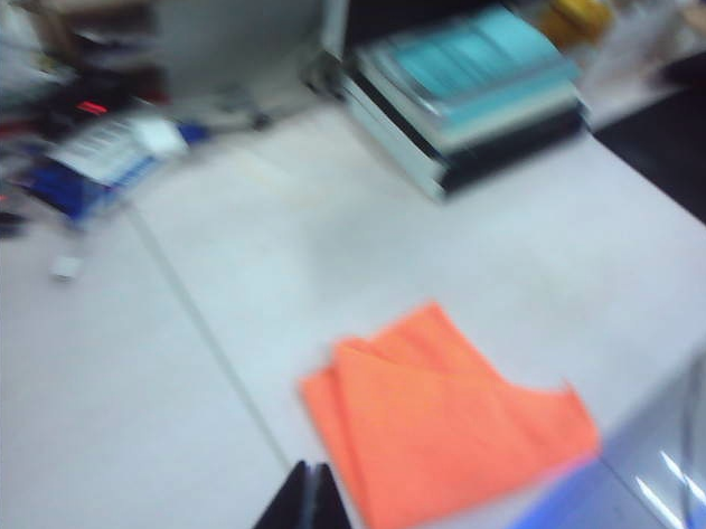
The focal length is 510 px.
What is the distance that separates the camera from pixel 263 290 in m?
0.541

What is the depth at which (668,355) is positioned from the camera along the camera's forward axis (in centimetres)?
56.1

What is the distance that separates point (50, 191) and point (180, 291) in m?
0.180

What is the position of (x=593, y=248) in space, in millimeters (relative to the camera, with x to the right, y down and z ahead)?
(305, -20, 642)

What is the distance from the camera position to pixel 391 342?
52.2 centimetres

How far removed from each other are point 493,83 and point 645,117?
0.351 meters

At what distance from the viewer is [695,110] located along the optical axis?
2.836ft

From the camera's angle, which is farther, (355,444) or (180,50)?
(180,50)

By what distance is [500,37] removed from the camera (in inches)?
28.39

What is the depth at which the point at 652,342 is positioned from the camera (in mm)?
568

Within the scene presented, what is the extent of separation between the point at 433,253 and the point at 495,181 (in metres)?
0.165

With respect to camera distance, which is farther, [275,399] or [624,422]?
[624,422]

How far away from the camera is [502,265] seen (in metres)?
0.605

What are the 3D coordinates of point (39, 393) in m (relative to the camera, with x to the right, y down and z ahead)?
(-0.273, 0.112, 0.450)

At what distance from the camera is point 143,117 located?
2.020ft

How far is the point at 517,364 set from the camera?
52.9 centimetres

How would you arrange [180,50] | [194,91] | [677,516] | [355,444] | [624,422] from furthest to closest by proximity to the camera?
[677,516], [194,91], [180,50], [624,422], [355,444]

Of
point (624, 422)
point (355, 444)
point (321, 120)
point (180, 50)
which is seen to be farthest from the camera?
point (321, 120)

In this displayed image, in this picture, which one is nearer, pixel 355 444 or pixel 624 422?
pixel 355 444

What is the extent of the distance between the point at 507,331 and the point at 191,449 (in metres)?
0.337

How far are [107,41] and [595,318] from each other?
0.649 m

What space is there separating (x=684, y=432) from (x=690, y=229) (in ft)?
2.918

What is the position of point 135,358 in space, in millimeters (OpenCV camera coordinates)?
(-202, 88, 479)
